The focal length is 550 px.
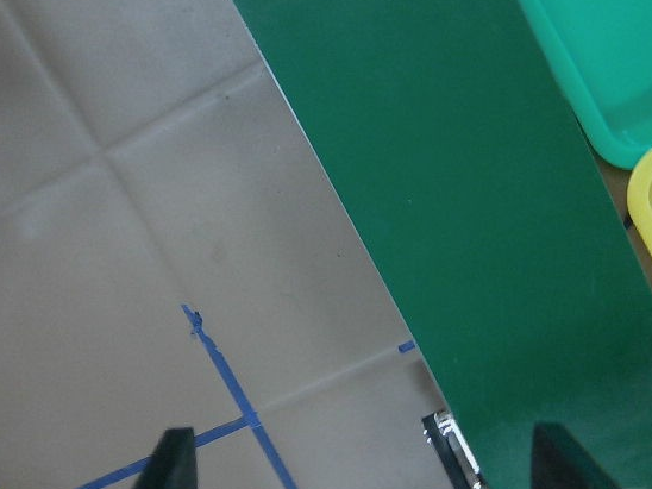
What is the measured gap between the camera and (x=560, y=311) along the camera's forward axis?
353 millimetres

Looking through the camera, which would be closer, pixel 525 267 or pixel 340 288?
pixel 525 267

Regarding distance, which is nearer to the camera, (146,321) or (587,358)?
(587,358)

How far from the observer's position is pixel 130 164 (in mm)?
428

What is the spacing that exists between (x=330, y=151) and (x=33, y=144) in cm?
25.1

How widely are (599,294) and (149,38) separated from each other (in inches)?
14.20

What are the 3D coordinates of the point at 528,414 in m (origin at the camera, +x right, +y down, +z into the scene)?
(0.135, 0.114, 0.369)

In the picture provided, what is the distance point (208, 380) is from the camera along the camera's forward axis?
462 millimetres

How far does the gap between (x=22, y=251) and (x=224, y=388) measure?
0.661 ft

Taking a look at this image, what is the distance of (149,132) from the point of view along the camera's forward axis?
0.42 meters

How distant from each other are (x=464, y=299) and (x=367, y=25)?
0.18 meters

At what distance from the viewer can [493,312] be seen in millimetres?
356

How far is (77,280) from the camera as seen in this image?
17.83 inches

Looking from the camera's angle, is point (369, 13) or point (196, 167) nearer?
point (369, 13)

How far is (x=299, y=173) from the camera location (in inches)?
16.46

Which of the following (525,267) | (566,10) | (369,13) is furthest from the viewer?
(566,10)

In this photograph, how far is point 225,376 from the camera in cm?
45.9

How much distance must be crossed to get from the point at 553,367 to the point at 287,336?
200 mm

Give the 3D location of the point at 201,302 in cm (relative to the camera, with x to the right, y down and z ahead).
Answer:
(-10.1, 4.7, 44.8)

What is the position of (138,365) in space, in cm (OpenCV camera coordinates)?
(-15.8, 10.2, 46.4)

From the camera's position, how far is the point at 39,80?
1.377 ft

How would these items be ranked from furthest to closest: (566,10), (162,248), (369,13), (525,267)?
(162,248)
(566,10)
(525,267)
(369,13)

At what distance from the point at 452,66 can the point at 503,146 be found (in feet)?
0.19
